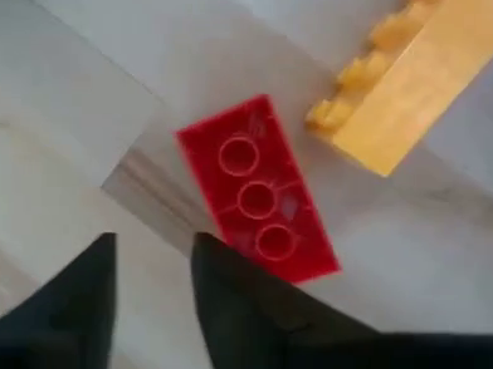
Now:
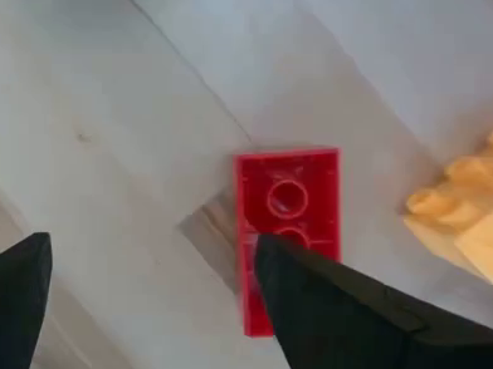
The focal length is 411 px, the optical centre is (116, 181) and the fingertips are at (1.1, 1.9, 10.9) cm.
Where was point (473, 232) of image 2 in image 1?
[347, 129]
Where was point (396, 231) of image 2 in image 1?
[312, 147]
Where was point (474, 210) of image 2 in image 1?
[348, 108]
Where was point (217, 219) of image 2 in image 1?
[136, 173]
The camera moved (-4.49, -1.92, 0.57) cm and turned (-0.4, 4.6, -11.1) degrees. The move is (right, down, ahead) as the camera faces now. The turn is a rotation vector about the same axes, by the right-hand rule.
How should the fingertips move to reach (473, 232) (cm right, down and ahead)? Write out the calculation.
In image 1: (347, 129)
Lens distortion: small
Corrected for the turn = (347, 129) rotated by (0.4, -4.6, 11.1) degrees = (311, 169)
Shift in x = 311 - 473 = -162 px
Pixels from centre = 311 - 116 = 195 px
Depth = (focal length * move right - pixels from centre * move ahead) / shift = (411 * (-4.49) - 195 * 0.57) / (-162) = (-1845.39 - 111.15) / (-162) = -1956.54 / (-162) = 12.1 cm
Right of the camera ~ 10.7 cm
Down from the camera ~ 1.5 cm
Offset = (right, down, depth) - fingertips = (10.7, 1.5, 12.1) - (1.1, 1.9, 10.9) = (9.6, -0.4, 1.2) cm
Is that point where the fingertips would close? no
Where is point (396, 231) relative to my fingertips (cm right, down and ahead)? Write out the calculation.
In image 1: (312, 147)
Lens distortion: small
Corrected for the turn = (312, 147) rotated by (0.4, -4.6, 11.1) degrees = (276, 179)
Shift in x = 276 - 396 = -120 px
Pixels from centre = 276 - 116 = 160 px
Depth = (focal length * move right - pixels from centre * move ahead) / shift = (411 * (-4.49) - 160 * 0.57) / (-120) = (-1845.39 - 91.2) / (-120) = -1936.59 / (-120) = 16.1 cm
Right of the camera ~ 11.1 cm
Down from the camera ~ 2.0 cm
Offset = (right, down, depth) - fingertips = (11.1, 2.0, 16.1) - (1.1, 1.9, 10.9) = (10.0, 0.1, 5.2) cm
Is that point where the fingertips would close? no
